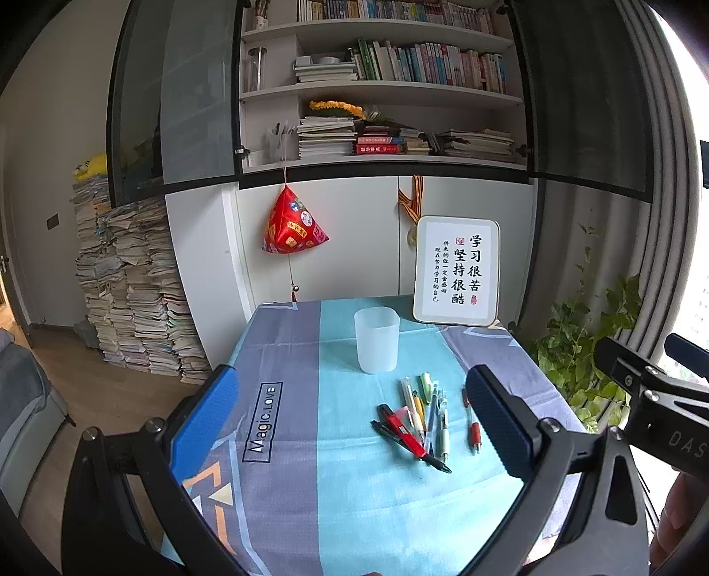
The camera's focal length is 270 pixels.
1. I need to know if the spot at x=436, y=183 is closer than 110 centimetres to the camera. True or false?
True
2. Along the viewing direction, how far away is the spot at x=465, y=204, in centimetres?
Approx. 81.5 centimetres
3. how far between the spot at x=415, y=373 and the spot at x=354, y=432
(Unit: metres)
Approx. 0.157 metres
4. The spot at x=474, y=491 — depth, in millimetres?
Approx. 229 millimetres
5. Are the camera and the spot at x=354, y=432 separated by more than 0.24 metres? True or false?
True
